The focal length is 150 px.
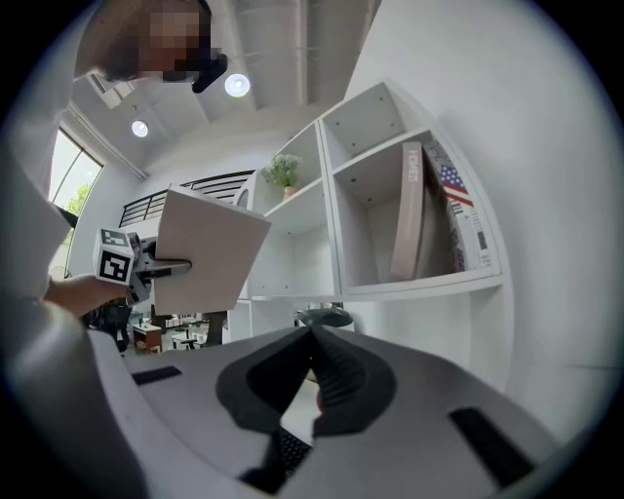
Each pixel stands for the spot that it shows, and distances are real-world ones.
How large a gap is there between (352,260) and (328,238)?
0.313 meters

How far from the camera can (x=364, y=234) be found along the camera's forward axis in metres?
0.438

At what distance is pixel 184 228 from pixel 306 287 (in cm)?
54.5

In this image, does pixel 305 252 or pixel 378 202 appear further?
pixel 305 252

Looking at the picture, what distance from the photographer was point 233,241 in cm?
30.4

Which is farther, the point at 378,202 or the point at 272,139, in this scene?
the point at 272,139

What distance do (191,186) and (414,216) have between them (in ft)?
13.482

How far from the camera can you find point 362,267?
0.371m

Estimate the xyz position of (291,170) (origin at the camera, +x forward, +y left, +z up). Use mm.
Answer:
(587, 93, 348)

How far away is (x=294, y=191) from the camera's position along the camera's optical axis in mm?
612

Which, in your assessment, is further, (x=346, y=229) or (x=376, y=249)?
(x=376, y=249)

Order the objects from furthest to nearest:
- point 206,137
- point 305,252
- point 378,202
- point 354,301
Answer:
1. point 206,137
2. point 305,252
3. point 378,202
4. point 354,301

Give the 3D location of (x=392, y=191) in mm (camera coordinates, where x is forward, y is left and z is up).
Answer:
(422, -258, 190)

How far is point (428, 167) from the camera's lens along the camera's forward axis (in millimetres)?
231

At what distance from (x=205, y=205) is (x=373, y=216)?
510 millimetres

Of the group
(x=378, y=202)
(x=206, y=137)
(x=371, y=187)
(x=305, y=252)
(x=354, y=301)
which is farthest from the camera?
(x=206, y=137)

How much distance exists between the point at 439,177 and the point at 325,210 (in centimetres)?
38.1

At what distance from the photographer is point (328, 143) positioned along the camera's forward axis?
0.403 m

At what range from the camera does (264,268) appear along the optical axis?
24.52 inches

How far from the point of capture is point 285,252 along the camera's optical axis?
0.728 meters

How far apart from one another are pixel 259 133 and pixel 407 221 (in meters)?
4.347

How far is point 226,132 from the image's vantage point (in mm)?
3024

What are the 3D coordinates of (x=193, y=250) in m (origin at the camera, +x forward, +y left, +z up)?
(0.256, 0.246, -0.001)
